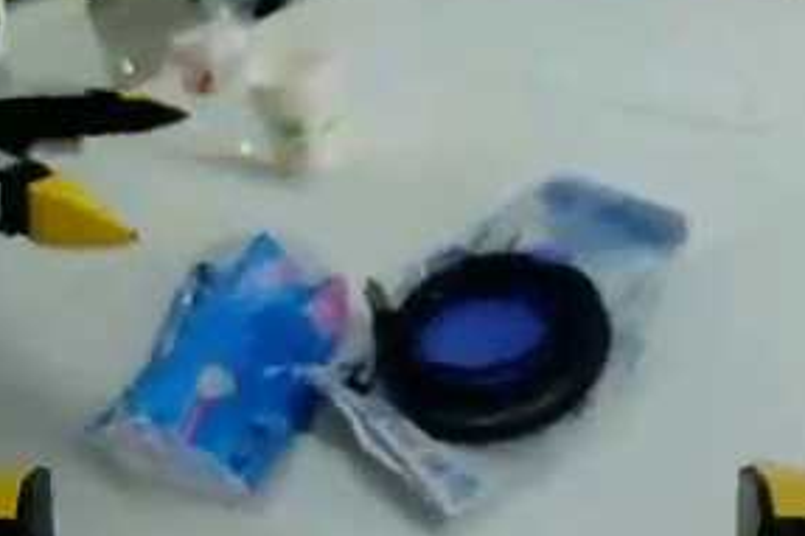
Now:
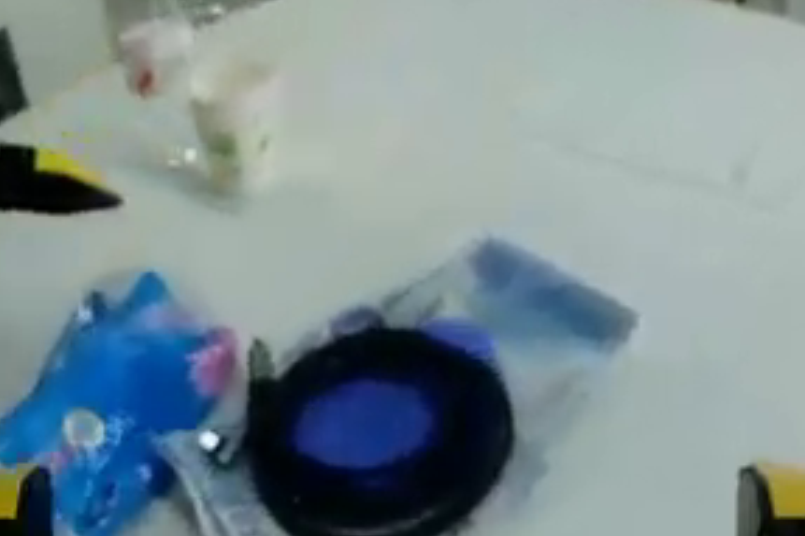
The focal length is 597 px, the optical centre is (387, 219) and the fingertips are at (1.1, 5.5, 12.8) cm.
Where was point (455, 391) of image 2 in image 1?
[555, 298]
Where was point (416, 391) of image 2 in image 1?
[521, 302]
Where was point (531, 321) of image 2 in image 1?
[600, 234]
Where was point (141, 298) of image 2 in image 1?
[253, 260]
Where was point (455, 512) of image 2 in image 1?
[574, 394]
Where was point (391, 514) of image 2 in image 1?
[520, 402]
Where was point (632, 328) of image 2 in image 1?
[685, 232]
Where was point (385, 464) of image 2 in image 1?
[510, 363]
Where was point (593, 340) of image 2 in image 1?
[652, 245]
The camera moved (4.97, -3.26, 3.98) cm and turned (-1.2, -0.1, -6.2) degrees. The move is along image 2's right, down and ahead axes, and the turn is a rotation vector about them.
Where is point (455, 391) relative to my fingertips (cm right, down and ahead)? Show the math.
In image 1: (555, 298)
Lens distortion: small
Corrected for the turn = (555, 298) rotated by (1.2, 0.1, 6.2) degrees = (547, 303)
Shift in x = 547 − 455 = 92 px
Pixels from centre = 547 − 387 = 160 px
Depth = (focal length × move right − pixels from centre × move ahead) / shift = (597 × 4.97 − 160 × 3.98) / 92 = (2967.09 − 636.8) / 92 = 2330.29 / 92 = 25.3 cm
Right of the camera ≈ 3.0 cm
Down from the camera ≈ 7.6 cm
Offset = (right, down, depth) − fingertips = (3.0, 7.6, 25.3) − (1.1, 5.5, 12.8) = (1.9, 2.1, 12.5) cm
Between the fingers? no
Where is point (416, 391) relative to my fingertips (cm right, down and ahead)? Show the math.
In image 1: (521, 302)
Lens distortion: small
Corrected for the turn = (521, 302) rotated by (1.2, 0.1, 6.2) degrees = (513, 303)
Shift in x = 513 − 416 = 97 px
Pixels from centre = 513 − 387 = 126 px
Depth = (focal length × move right − pixels from centre × move ahead) / shift = (597 × 4.97 − 126 × 3.98) / 97 = (2967.09 − 501.48) / 97 = 2465.61 / 97 = 25.4 cm
Right of the camera ≈ 1.3 cm
Down from the camera ≈ 7.6 cm
Offset = (right, down, depth) − fingertips = (1.3, 7.6, 25.4) − (1.1, 5.5, 12.8) = (0.2, 2.1, 12.6) cm
Between the fingers? no
